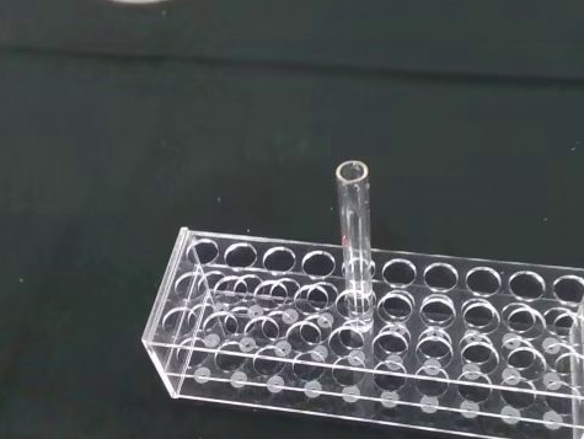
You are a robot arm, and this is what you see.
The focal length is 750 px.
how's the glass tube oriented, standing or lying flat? Standing upright
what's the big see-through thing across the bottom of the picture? It's a clear plastic rack with rows of round holes.
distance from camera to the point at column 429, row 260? 17 inches.
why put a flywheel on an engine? It stores rotational energy to smooth out the engine's speed between power strokes.
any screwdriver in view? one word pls No
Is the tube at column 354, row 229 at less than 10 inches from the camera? Nope.
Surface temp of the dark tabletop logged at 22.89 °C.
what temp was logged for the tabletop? 22.89 °C
